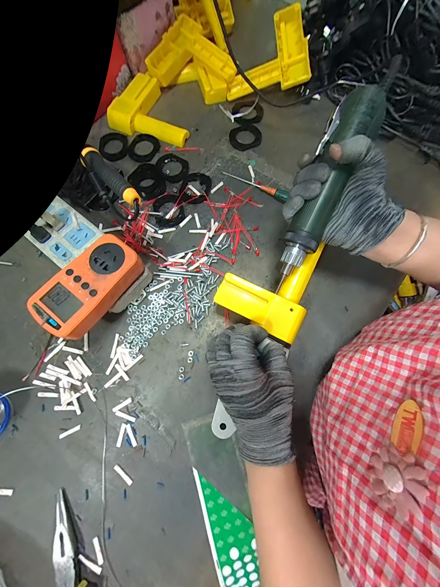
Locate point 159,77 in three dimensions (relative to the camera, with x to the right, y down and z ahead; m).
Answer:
(-0.113, -0.406, 0.418)

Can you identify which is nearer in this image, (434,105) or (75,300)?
(75,300)

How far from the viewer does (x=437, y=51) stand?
0.38m

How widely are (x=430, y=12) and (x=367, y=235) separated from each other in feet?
1.47

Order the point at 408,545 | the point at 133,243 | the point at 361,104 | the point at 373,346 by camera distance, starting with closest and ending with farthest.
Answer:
the point at 408,545 < the point at 373,346 < the point at 361,104 < the point at 133,243

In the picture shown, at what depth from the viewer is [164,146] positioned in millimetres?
403

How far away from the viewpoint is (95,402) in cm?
29.6

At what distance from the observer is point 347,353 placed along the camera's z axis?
23.3 cm

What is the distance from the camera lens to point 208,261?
33.9cm

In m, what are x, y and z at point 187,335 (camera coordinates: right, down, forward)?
(-0.046, 0.060, 0.316)

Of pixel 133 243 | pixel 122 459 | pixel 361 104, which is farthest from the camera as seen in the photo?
pixel 133 243

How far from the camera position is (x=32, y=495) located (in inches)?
10.64

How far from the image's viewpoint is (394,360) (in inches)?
7.65

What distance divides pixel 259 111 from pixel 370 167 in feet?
0.95

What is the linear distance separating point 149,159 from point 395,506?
0.52 m

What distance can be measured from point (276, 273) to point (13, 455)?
0.43 m

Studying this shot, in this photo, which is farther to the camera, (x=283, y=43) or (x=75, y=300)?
(x=283, y=43)

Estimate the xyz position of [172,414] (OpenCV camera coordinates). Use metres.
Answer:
(-0.062, 0.158, 0.290)

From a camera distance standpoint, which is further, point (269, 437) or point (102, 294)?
point (102, 294)

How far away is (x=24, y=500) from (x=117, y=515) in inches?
4.52

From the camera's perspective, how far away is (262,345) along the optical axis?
260 mm

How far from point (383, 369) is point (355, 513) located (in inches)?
4.32

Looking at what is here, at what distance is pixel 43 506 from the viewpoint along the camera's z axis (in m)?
0.27
